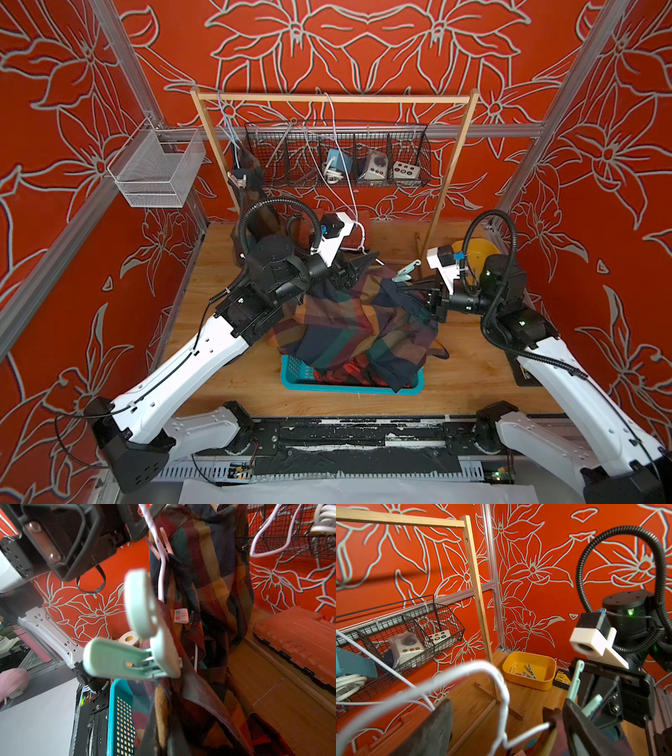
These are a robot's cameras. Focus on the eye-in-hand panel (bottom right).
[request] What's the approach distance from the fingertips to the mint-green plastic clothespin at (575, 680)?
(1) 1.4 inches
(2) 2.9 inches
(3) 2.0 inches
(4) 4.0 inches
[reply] (2) 2.9 inches
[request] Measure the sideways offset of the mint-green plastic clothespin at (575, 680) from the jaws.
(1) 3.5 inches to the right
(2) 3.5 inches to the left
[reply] (1) 3.5 inches to the right
